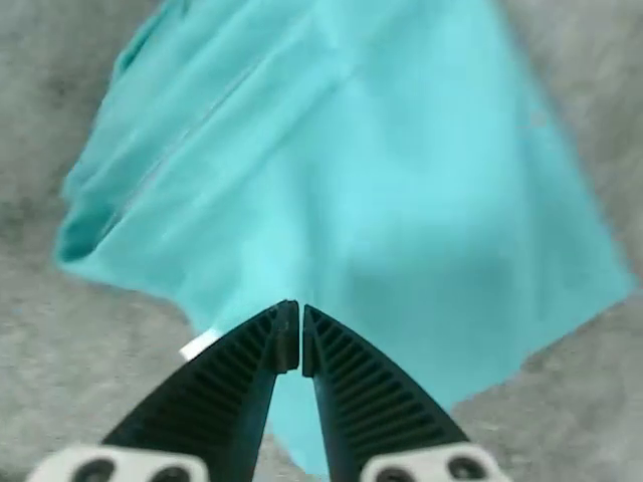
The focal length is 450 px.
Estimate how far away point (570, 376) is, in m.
0.198
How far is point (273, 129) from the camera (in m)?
0.148
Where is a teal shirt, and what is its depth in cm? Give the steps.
Position in the image: (402, 171)
Opposite edges: (107, 95), (615, 248)
Apparent size = sqrt((615 - 107)^2 + (248 - 95)^2) = 531 px
Actual size ≈ 19.0 cm
Depth = focal length * actual size / apparent size = 450 * 19.0 / 531 = 16.1 cm
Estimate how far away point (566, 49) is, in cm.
14.5
